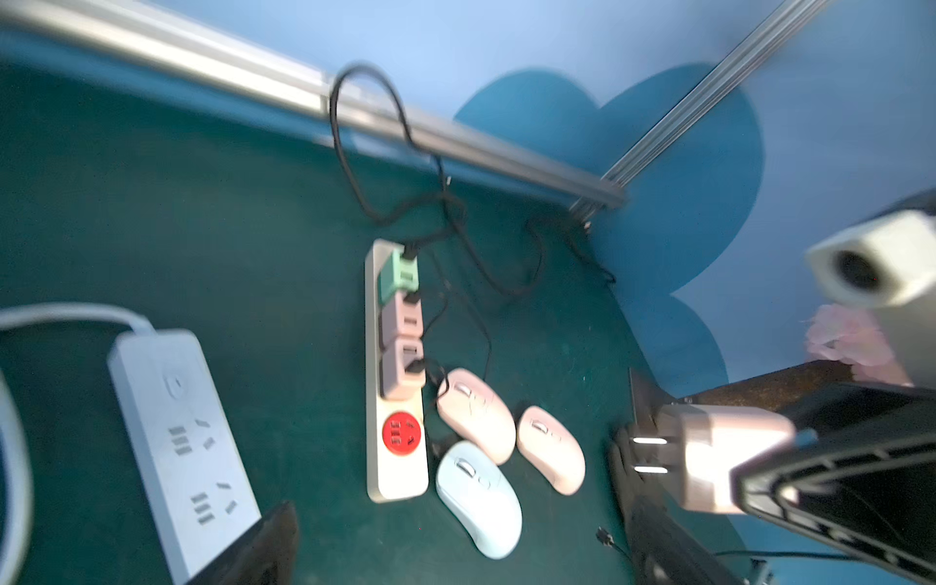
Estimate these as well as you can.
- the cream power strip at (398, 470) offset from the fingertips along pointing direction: 12.7 centimetres
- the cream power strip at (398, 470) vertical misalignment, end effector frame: 14.1 centimetres down
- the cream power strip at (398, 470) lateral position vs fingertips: 5.3 centimetres left
